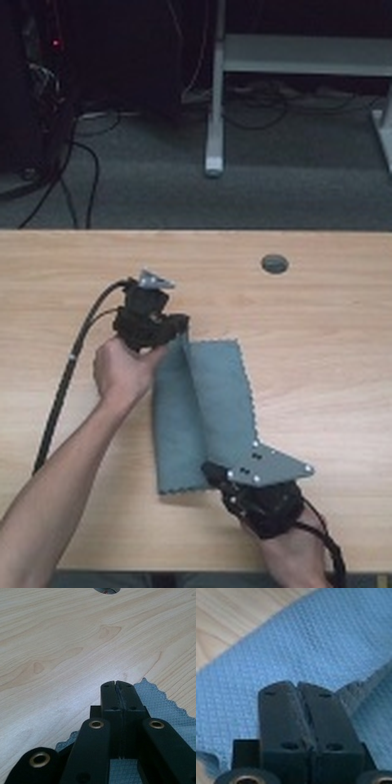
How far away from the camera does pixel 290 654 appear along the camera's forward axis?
196 mm

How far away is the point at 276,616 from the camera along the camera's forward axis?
0.21 m

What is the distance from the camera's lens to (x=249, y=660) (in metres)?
0.19

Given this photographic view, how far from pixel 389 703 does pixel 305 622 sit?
58 millimetres

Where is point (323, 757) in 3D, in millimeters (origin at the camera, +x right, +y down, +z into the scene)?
(5, 13, 78)

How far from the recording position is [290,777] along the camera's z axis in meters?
0.08

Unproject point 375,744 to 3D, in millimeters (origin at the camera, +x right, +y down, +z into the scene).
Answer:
(32, 24, 172)

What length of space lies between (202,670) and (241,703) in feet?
0.09

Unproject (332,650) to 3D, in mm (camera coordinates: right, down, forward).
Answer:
(17, -16, 199)

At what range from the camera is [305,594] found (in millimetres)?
236

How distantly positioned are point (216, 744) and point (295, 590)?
0.364ft

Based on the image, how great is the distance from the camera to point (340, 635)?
0.21 meters

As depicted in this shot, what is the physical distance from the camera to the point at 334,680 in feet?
0.62

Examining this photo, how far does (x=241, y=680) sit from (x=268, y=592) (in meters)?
0.07

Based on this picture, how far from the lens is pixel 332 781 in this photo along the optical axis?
0.257 ft

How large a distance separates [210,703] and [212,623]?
0.190 ft

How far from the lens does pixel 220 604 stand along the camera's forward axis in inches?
8.90
